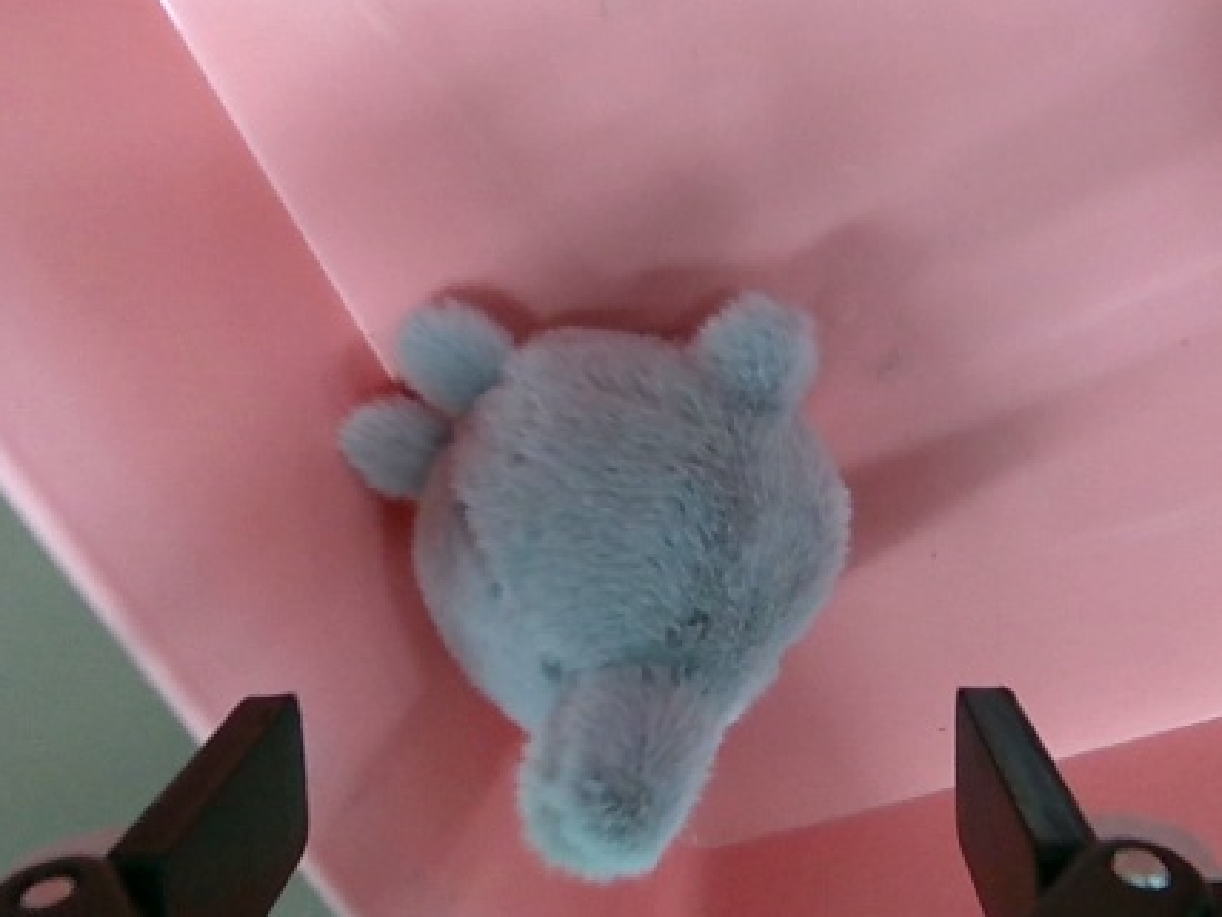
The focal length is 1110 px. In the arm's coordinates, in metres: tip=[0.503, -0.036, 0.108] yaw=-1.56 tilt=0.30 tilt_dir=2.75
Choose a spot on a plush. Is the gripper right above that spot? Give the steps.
Plush: at (626, 544)
Where the gripper would land: (672, 533)
Offset right in the picture ≈ -0.008 m
Offset up in the picture ≈ -0.002 m
Picture right, in the arm's axes = (cos(yaw), sin(yaw)) = (cos(-1.56), sin(-1.56)) = (0.011, -1.000)
Picture up, in the arm's axes = (-sin(yaw), cos(yaw)) = (1.000, 0.011)
Move = offset right · picture right + offset up · picture up = -0.008 · (0.011, -1.000) + (-0.002) · (1.000, 0.011) = (-0.002, 0.008) m
Target = tip + move = (0.503, -0.036) + (-0.002, 0.008) = (0.501, -0.028) m
Distance to move = √((-0.002)² + 0.008²) = 0.008 m
Lined up (within 0.02 m)? 0.008 < 0.02, so yes
